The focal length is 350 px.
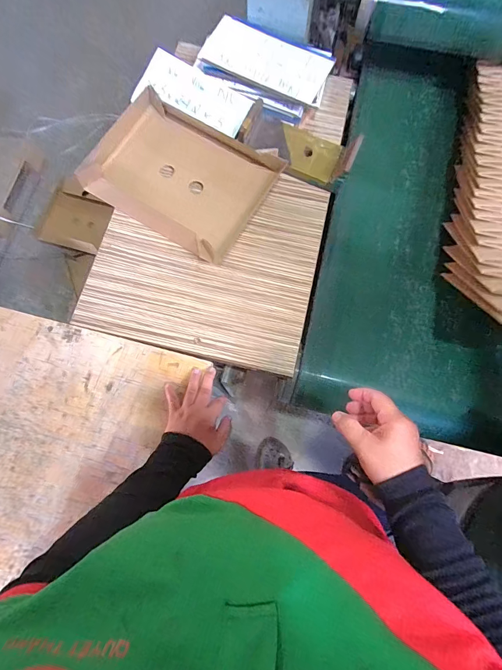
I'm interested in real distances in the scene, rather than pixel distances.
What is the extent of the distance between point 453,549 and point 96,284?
647 mm

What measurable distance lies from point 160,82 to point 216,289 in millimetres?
486

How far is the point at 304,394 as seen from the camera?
0.696 m

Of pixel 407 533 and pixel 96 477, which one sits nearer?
pixel 407 533

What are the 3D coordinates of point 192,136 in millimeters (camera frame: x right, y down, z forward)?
(-123, -415, 740)

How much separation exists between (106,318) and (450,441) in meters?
0.682

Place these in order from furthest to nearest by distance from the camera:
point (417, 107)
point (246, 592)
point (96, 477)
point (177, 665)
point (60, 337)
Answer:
point (417, 107) → point (60, 337) → point (96, 477) → point (246, 592) → point (177, 665)

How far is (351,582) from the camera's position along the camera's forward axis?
0.211 meters

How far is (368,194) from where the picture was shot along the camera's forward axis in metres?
0.815

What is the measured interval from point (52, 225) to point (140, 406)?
4.275ft

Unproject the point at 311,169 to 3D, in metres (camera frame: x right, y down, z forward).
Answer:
(0.124, -0.341, 0.730)

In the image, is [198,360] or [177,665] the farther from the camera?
[198,360]

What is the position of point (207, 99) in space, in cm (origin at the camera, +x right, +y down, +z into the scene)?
(-9.2, -50.1, 75.4)

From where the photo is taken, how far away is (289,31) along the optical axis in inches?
29.38

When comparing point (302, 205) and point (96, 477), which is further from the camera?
point (302, 205)

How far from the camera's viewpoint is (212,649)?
0.180 meters

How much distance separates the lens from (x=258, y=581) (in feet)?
0.705

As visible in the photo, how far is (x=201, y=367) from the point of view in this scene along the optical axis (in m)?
0.602

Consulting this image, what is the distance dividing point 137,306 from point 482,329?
2.236ft

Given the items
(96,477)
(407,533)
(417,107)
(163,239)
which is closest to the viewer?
(407,533)

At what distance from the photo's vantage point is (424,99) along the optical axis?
900mm

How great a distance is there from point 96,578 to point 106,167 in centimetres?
72.3

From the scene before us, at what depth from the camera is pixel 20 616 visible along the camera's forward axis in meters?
0.208
